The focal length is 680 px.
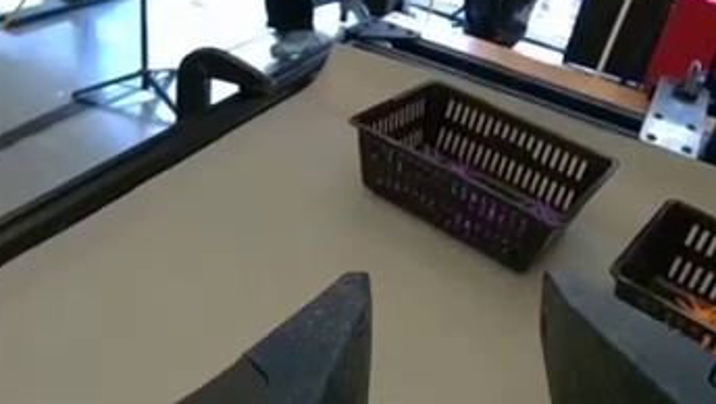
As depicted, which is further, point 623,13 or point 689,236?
point 623,13

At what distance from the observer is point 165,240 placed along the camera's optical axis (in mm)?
400

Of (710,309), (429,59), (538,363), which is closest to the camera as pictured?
(538,363)

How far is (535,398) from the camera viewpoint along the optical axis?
34.4 cm

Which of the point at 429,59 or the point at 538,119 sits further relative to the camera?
the point at 429,59

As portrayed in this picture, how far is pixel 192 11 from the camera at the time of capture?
294.6 cm

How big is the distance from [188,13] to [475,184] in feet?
9.036

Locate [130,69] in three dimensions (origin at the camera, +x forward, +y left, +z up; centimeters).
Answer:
(247.3, 83.2, 48.5)

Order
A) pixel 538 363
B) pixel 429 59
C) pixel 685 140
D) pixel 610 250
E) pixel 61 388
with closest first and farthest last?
pixel 61 388 < pixel 538 363 < pixel 610 250 < pixel 685 140 < pixel 429 59

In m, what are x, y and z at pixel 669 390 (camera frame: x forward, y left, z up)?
(0.066, -0.031, -0.018)

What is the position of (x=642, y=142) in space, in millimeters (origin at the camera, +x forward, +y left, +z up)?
(588, -252, 53)

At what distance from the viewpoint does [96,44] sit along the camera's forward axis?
2617 mm

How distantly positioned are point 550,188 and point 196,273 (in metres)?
0.257

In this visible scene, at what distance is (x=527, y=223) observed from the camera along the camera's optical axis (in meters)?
0.402

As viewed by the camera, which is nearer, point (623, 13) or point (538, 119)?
point (538, 119)

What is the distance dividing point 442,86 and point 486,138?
0.173 ft

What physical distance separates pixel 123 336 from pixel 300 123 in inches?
9.89

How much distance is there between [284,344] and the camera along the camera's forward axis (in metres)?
0.078

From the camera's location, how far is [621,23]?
100.2 cm

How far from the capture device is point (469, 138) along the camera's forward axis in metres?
0.513

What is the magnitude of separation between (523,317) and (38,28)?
9.025 ft

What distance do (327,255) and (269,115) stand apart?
17.3cm

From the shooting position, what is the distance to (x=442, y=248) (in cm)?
43.5
